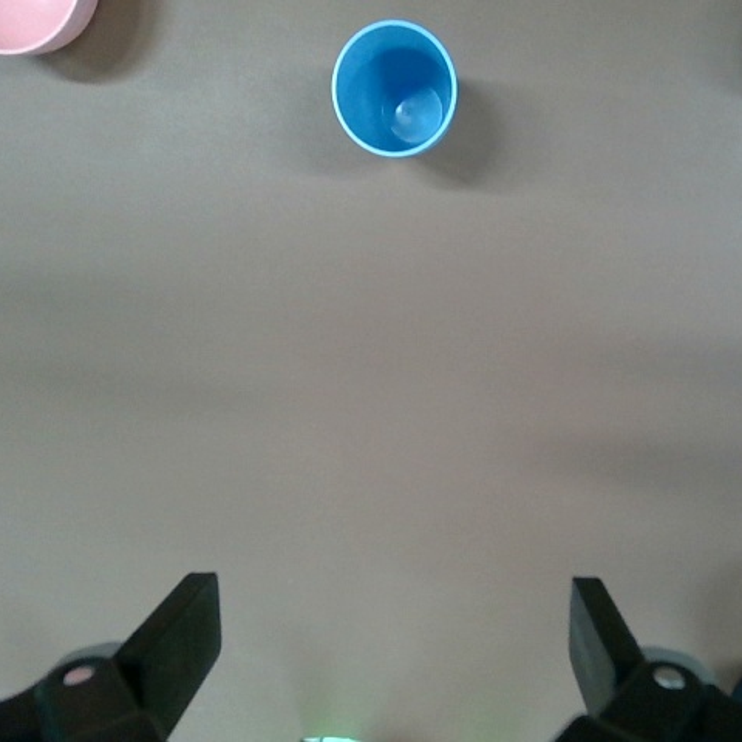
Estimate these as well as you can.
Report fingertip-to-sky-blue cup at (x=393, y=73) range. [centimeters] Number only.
38.9
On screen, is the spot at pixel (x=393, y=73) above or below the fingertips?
above
